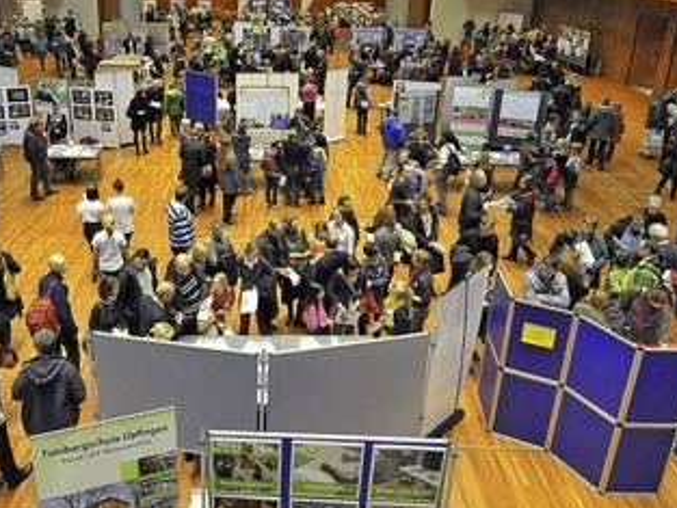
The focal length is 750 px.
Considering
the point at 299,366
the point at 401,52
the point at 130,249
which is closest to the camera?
the point at 299,366

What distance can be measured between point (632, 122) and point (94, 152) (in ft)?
46.7

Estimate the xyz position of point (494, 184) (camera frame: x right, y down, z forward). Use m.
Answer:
(3.00, -1.35, 15.20)

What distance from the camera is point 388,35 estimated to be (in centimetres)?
2606

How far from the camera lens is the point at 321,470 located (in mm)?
4753

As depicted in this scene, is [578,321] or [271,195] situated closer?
[578,321]

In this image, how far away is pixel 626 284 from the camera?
8.44 metres

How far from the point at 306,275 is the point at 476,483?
2994 millimetres

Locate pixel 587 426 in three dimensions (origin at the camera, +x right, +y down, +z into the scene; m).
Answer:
(2.16, 1.52, 6.88)

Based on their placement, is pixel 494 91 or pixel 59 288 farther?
pixel 494 91

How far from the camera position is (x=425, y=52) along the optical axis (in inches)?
913

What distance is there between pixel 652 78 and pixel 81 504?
2354 cm

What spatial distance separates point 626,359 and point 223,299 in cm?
367

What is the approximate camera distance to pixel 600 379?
21.6ft

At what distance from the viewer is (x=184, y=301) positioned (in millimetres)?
7482

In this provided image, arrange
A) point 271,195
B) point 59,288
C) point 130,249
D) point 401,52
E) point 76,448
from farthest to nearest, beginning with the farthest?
point 401,52 → point 271,195 → point 130,249 → point 59,288 → point 76,448

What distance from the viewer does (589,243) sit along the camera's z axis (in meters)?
9.48

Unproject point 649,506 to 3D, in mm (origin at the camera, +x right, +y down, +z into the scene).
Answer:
(2670, 2194, 6842)

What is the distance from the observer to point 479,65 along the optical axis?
23084 mm

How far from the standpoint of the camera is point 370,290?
838 cm

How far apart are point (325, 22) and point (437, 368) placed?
2557 centimetres

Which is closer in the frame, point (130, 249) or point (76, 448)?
point (76, 448)

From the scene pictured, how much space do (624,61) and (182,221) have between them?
20.3 metres
